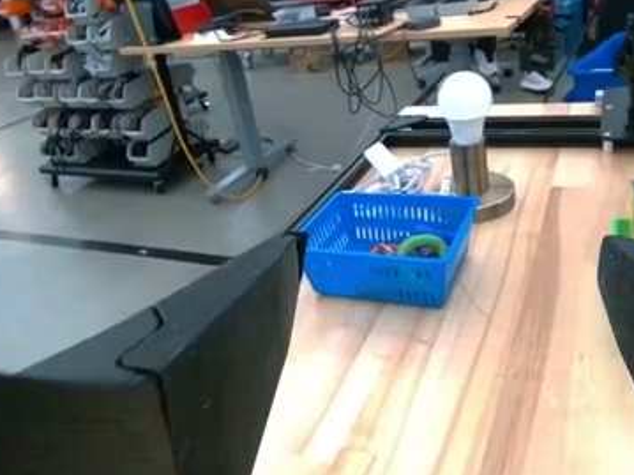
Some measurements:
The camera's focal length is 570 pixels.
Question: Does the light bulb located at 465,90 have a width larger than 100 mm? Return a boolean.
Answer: False

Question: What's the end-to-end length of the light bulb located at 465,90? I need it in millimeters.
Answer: 76 mm, roughly.

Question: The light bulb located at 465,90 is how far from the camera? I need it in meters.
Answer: 0.595 m, roughly.

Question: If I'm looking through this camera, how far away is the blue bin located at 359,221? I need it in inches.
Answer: It's about 23.4 in away.

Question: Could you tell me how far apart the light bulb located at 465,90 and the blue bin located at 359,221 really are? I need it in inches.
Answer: About 6.9 in.

